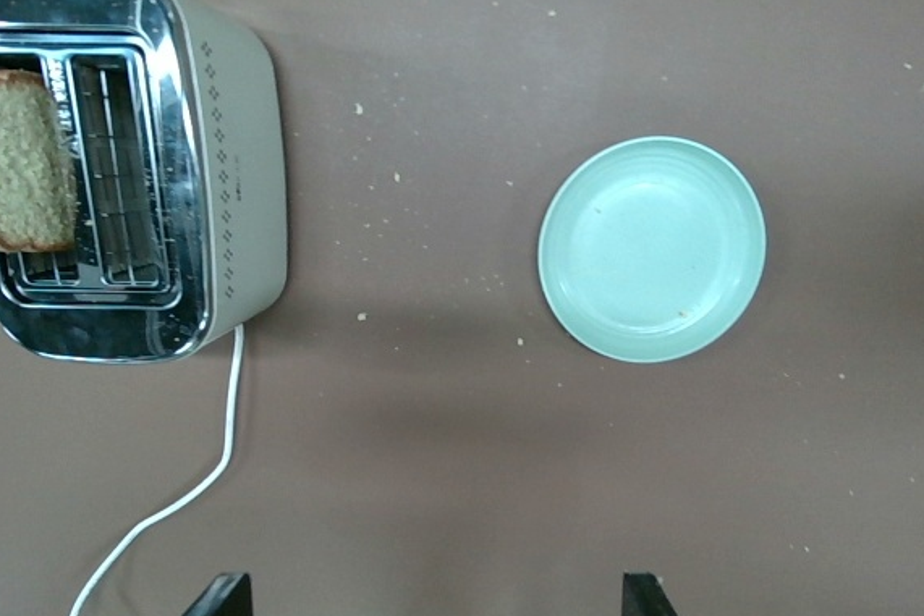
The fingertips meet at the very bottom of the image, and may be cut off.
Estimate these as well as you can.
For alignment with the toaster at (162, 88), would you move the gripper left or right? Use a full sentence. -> The side of the gripper that the toaster at (162, 88) is on is the left.
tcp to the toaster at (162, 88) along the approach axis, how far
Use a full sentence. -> To be level with the toaster at (162, 88), the gripper must still advance 224 millimetres.
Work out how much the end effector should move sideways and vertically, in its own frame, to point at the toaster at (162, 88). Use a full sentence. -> To center the toaster at (162, 88) on the tool axis, the gripper moves 179 millimetres to the left and 199 millimetres up.
